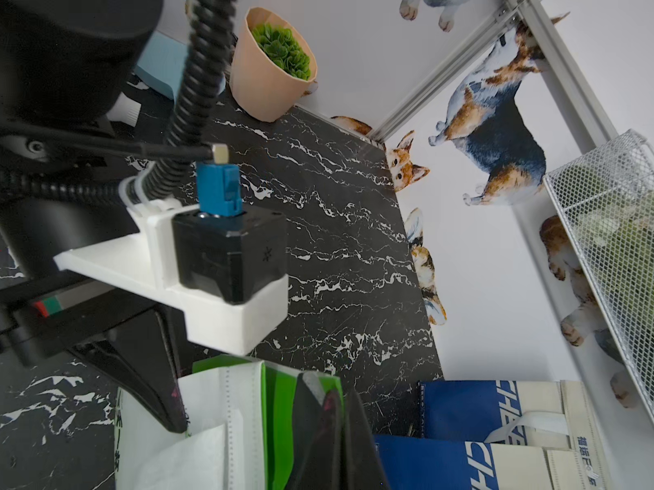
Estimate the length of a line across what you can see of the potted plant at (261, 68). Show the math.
True size: about 16.5 cm
Opposite edges: (235, 100), (295, 29)
Apparent size = sqrt((295 - 235)^2 + (100 - 29)^2) = 93 px
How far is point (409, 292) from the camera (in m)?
0.649
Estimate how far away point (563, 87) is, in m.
0.505
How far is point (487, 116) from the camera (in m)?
0.635
